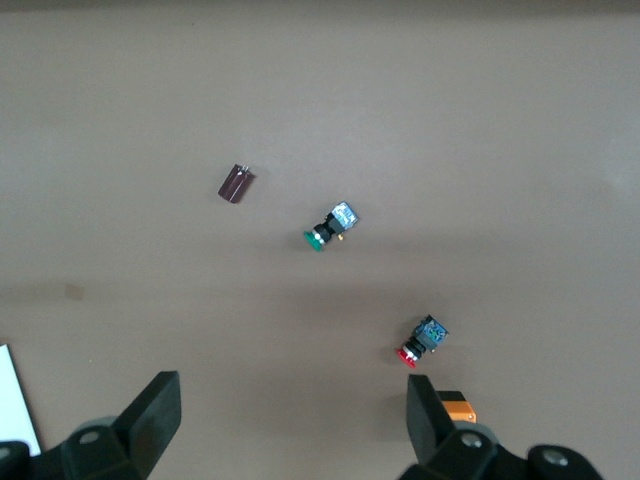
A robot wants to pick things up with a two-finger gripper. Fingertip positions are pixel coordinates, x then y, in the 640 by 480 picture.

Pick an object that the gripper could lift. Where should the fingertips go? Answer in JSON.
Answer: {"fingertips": [[319, 212], [345, 242]]}

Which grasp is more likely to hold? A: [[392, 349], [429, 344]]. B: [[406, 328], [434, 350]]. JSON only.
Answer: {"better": "B", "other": "finger_hits_object"}

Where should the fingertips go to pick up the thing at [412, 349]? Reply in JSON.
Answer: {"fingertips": [[402, 325], [437, 353]]}

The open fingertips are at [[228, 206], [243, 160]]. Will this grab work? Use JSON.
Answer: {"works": true}

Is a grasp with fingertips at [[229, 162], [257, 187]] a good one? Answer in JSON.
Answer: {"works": true}

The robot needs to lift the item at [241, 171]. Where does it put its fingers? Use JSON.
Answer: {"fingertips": [[224, 174], [252, 193]]}

